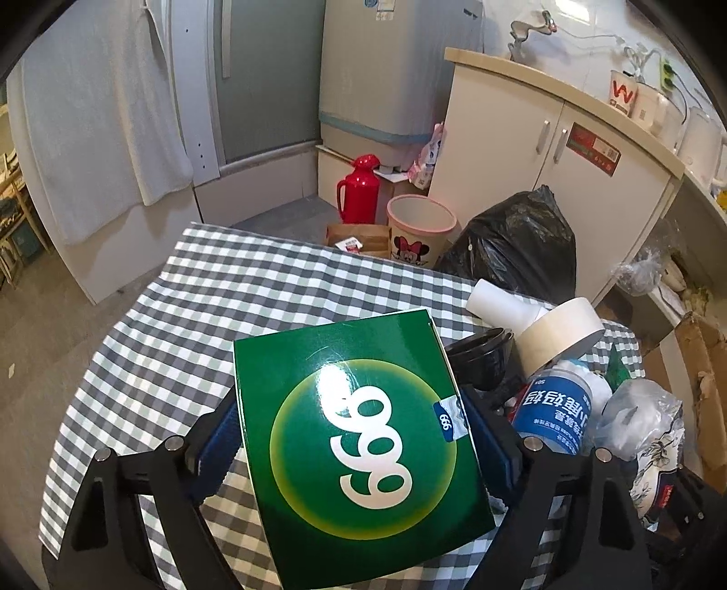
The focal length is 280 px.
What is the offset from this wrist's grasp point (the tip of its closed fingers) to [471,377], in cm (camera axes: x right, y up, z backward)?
(7.2, -0.5, -2.6)

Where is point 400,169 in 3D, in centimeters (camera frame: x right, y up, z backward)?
(17.8, 52.2, -92.7)

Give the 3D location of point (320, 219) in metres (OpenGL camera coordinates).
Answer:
(-0.143, 0.411, -1.202)

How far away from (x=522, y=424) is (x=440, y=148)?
3.000 ft

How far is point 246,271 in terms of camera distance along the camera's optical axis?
0.805 ft

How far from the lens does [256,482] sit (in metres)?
0.07

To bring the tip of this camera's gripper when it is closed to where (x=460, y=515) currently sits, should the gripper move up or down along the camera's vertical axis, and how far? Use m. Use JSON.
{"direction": "down", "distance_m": 0.030}

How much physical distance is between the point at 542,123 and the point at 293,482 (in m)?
0.85

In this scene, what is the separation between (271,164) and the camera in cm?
106.7

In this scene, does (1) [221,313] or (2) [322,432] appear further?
(1) [221,313]

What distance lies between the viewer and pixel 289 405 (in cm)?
8.3

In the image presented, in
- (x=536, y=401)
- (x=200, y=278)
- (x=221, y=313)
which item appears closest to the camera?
(x=536, y=401)

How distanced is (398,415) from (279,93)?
1.23m

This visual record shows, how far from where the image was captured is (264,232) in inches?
44.30

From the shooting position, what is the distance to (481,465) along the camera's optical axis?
0.07m

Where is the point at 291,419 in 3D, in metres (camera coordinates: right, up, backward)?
(-0.019, -0.033, -0.081)

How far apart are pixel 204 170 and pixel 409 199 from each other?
0.80 meters

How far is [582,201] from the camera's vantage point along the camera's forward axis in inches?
20.08

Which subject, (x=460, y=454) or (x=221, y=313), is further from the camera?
(x=221, y=313)

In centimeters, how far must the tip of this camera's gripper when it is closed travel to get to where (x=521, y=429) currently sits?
10.5

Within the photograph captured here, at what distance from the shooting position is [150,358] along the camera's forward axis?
18.3 cm

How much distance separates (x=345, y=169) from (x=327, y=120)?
0.24m

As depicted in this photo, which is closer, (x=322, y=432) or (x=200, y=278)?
(x=322, y=432)

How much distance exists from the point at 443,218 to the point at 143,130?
106.3 cm

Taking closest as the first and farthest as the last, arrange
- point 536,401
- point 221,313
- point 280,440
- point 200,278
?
point 280,440 → point 536,401 → point 221,313 → point 200,278

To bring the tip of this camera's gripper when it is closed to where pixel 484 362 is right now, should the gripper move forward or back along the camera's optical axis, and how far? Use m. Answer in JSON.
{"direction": "forward", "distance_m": 0.027}

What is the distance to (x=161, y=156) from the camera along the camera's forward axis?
0.67m
